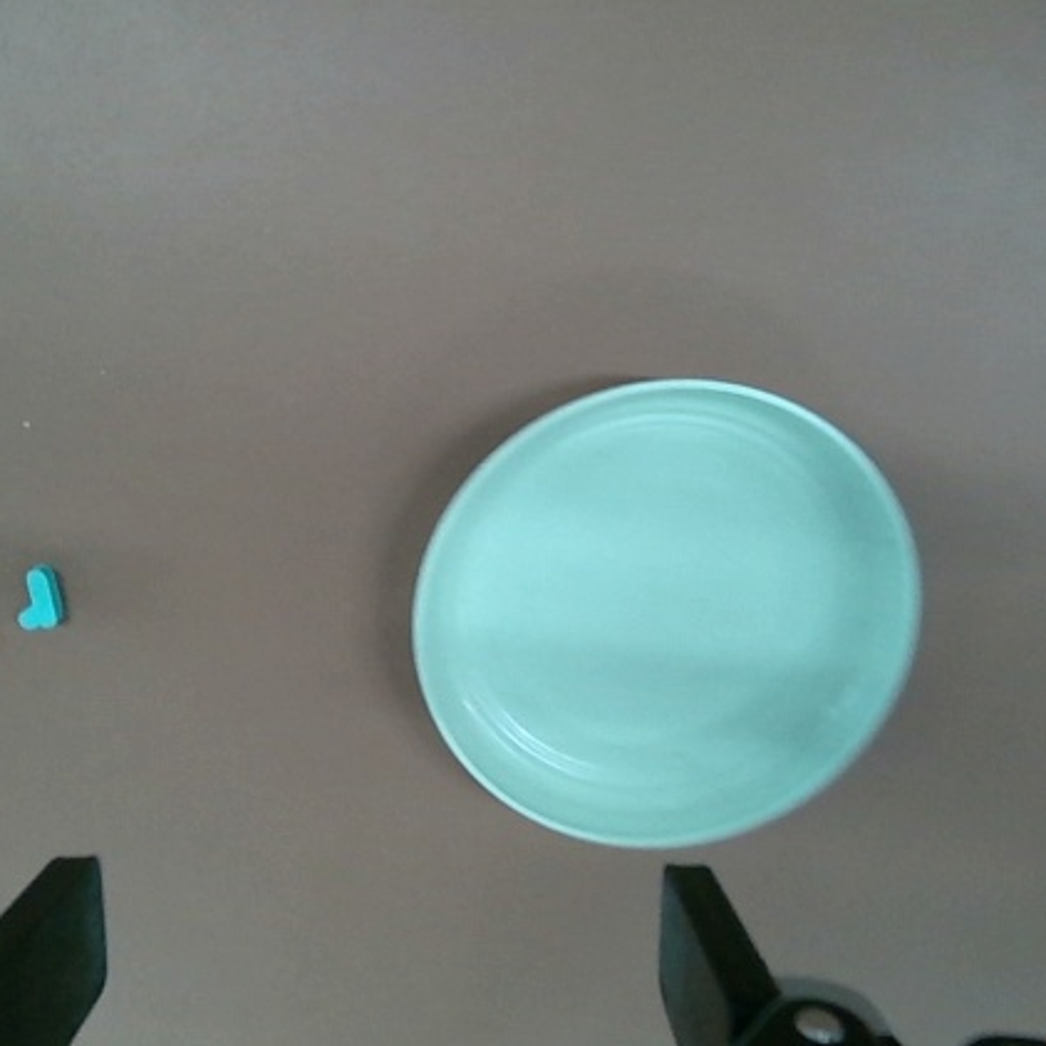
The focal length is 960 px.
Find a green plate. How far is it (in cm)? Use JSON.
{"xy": [665, 593], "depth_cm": 39.7}
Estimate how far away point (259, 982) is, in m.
0.461
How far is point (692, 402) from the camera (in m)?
0.364
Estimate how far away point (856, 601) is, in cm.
39.0
